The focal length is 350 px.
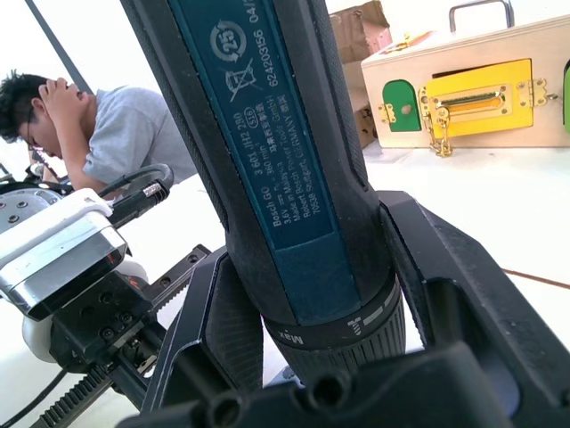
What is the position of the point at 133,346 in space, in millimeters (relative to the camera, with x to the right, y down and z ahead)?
(-60, 54, 137)

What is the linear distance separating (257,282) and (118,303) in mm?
96

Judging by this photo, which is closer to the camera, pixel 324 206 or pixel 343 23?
pixel 324 206

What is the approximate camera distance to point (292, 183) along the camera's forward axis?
63mm

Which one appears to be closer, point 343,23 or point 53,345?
point 53,345

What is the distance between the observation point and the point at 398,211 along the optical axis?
7.3 centimetres

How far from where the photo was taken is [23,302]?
11.6cm

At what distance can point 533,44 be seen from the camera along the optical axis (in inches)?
12.70

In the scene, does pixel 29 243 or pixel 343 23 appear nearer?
pixel 29 243

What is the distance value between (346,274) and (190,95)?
0.045 metres

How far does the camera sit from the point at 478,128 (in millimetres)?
377

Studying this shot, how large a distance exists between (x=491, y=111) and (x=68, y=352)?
409mm

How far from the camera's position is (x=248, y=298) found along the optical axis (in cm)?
8.1

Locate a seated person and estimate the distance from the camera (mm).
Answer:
(97, 134), 880 mm

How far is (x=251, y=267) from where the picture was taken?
0.072 meters

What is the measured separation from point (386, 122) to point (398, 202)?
0.417 m

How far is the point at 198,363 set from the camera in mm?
61

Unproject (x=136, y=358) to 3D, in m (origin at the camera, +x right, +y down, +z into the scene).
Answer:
(-0.058, 0.058, 0.136)
